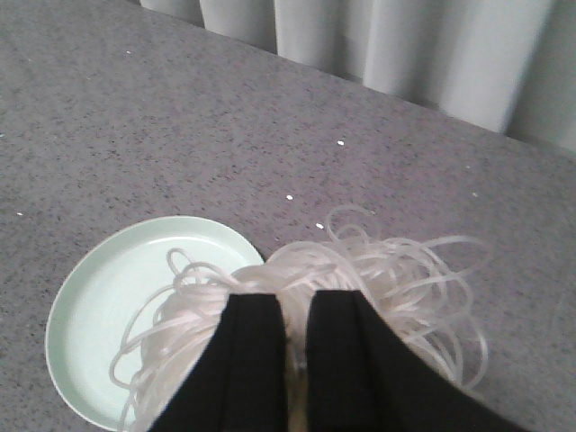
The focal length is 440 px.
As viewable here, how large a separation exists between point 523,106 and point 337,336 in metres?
0.477

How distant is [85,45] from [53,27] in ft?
0.264

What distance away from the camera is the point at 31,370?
0.360 m

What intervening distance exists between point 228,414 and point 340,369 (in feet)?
0.076

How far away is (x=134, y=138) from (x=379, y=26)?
306 millimetres

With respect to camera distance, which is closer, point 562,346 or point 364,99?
point 562,346

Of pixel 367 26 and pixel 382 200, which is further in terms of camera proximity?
pixel 367 26

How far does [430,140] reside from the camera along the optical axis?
0.498 meters

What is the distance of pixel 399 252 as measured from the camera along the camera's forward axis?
19.0 centimetres

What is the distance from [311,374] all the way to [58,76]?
64.0 cm

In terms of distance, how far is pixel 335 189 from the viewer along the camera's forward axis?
18.15 inches

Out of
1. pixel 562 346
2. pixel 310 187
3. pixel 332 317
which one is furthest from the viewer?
pixel 310 187

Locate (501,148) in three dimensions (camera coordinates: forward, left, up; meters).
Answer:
(0.486, -0.236, 0.063)

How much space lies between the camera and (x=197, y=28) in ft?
2.166

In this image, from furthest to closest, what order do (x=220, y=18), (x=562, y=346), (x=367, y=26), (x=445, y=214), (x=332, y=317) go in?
(x=220, y=18)
(x=367, y=26)
(x=445, y=214)
(x=562, y=346)
(x=332, y=317)

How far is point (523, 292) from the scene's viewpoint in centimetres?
38.2

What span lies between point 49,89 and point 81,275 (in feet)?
1.033

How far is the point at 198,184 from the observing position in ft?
1.553

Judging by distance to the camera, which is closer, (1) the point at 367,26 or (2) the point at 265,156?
(2) the point at 265,156

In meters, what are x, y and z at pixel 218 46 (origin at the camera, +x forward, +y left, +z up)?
(0.631, 0.095, 0.226)

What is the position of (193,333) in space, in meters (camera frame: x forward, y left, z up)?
(0.171, 0.035, -0.049)

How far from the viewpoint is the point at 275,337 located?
0.088m

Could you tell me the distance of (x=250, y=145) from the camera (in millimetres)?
507
